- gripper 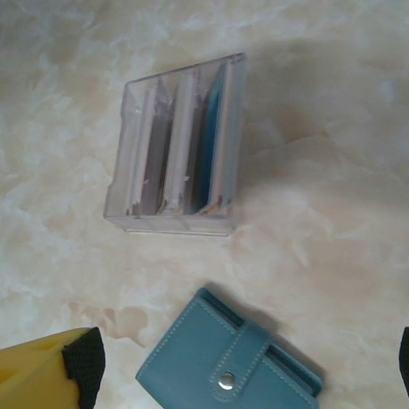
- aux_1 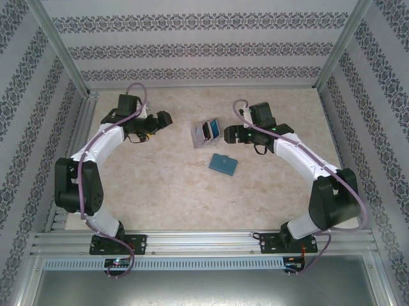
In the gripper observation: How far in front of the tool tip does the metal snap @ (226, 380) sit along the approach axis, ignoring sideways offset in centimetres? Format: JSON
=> {"estimate_cm": 7.9}
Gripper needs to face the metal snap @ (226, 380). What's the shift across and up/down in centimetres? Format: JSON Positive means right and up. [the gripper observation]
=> {"right_cm": -1.5, "up_cm": -11.3}
